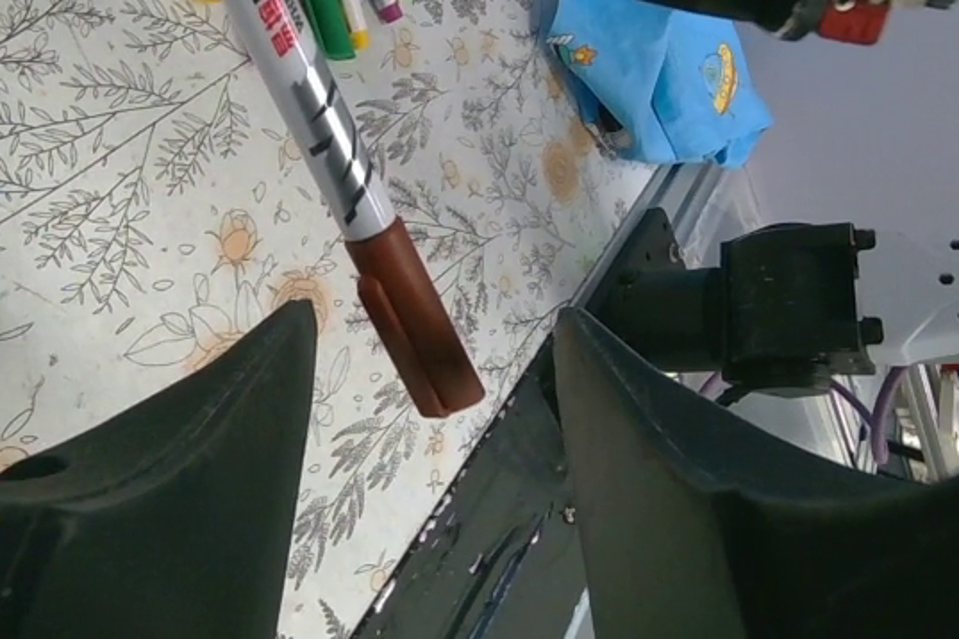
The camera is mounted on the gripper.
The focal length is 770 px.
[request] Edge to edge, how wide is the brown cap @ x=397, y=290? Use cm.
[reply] 1.2 cm.
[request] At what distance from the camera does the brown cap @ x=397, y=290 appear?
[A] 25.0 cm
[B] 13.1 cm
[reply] B
